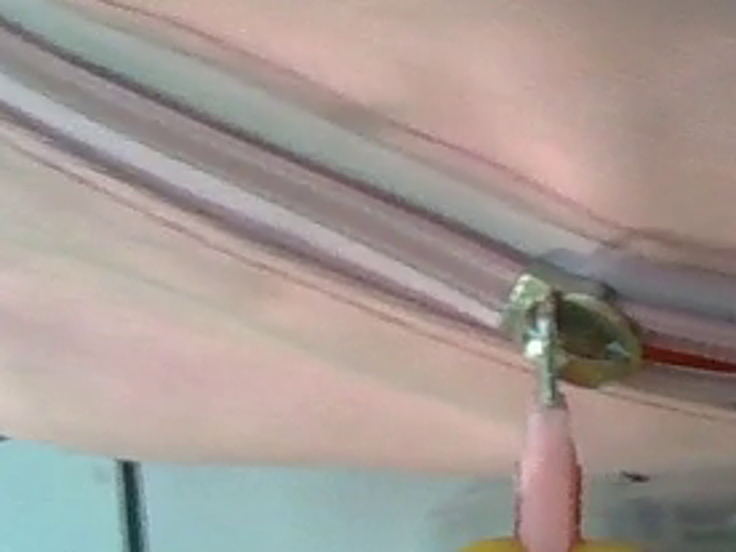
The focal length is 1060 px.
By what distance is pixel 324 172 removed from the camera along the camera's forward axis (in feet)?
0.231

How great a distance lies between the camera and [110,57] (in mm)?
73

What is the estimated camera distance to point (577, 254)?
0.069 meters

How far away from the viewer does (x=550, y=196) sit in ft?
0.228

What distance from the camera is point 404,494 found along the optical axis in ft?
0.707

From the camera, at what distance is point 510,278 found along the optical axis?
0.224ft

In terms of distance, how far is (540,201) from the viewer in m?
0.069

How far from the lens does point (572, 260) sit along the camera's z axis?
0.225 ft

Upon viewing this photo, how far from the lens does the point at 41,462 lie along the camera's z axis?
23.0 cm
